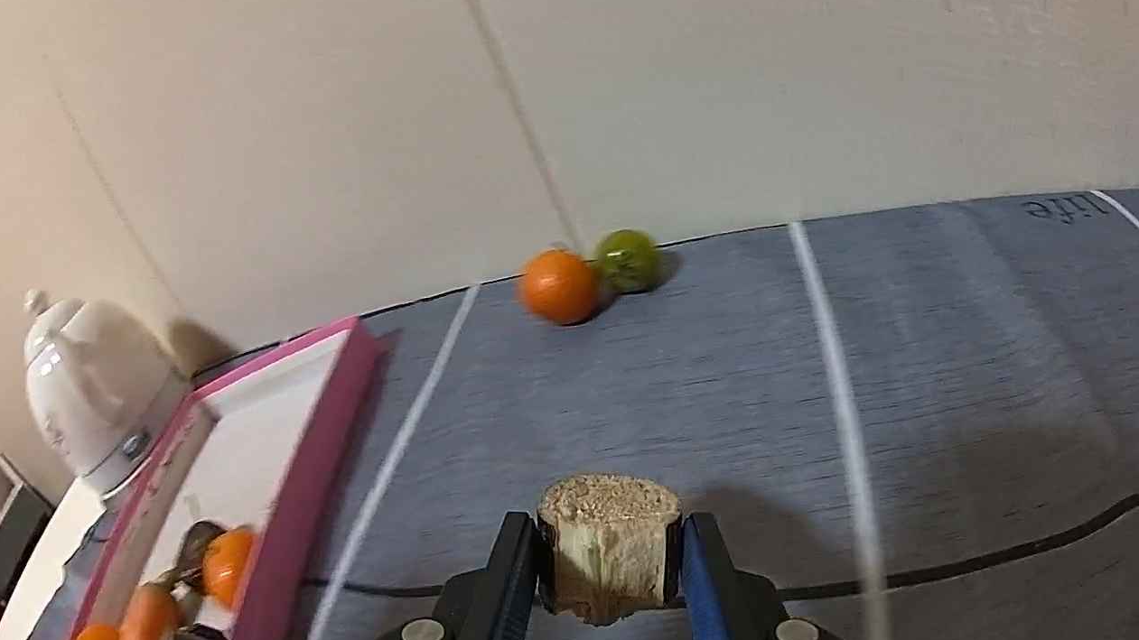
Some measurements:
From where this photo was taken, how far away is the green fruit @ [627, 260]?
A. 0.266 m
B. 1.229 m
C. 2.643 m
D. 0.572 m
A. 0.266 m
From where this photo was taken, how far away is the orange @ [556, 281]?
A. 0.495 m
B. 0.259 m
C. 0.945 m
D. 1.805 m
B. 0.259 m
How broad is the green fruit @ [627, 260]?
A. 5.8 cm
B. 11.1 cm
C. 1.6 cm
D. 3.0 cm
D. 3.0 cm
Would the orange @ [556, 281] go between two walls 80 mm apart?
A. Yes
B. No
A. Yes
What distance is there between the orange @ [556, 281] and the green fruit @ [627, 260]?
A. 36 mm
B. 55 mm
A. 36 mm
